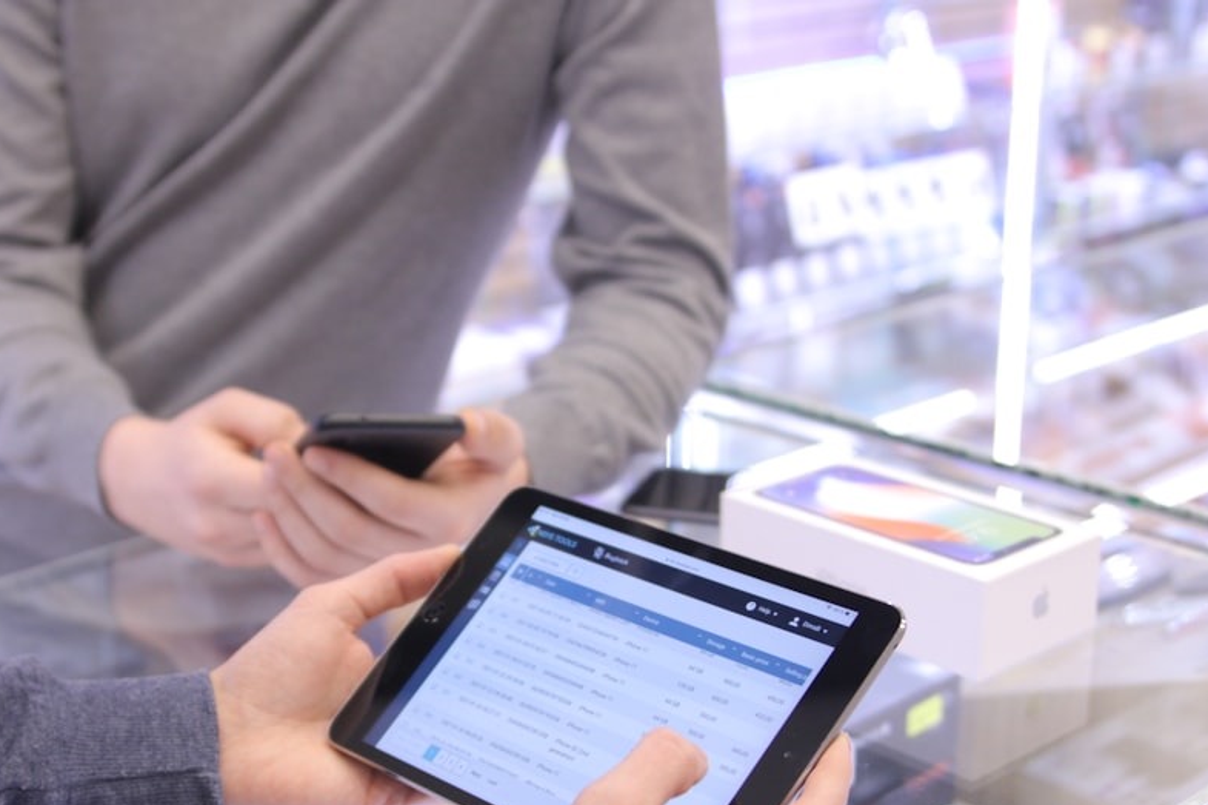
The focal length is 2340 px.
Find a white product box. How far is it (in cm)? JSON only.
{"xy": [939, 584], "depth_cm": 113.6}
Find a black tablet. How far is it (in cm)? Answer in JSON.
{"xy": [616, 673], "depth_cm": 101.5}
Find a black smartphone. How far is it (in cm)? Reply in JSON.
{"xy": [388, 437], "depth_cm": 118.7}
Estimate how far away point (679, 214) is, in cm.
143.2
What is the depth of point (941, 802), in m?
1.060
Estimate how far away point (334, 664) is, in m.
1.093
